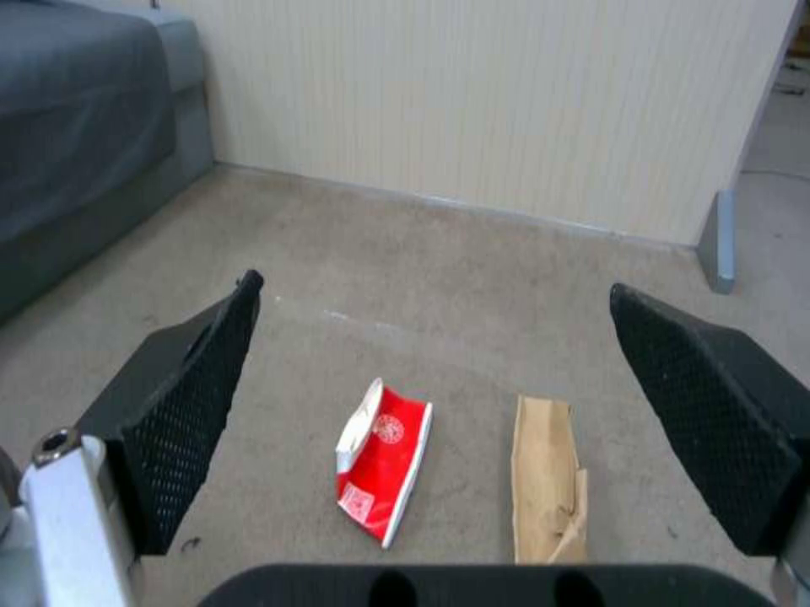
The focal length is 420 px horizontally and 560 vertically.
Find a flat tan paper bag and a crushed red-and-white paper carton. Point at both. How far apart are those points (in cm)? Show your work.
Flat tan paper bag: at (544, 480), depth ≈ 47.1 cm
Crushed red-and-white paper carton: at (381, 461), depth ≈ 50.3 cm
Gap in the image plane ≈ 18.8 cm
Depth gap = 50.3 - 47.1 = 3.2 cm
Straight-line distance = sqrt(gap in the image plane^2 + depth gap^2) = sqrt(18.8^2 + 3.2^2) = 19.1 cm
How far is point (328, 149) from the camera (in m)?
1.049
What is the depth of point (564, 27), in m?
0.837
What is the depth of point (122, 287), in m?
0.752
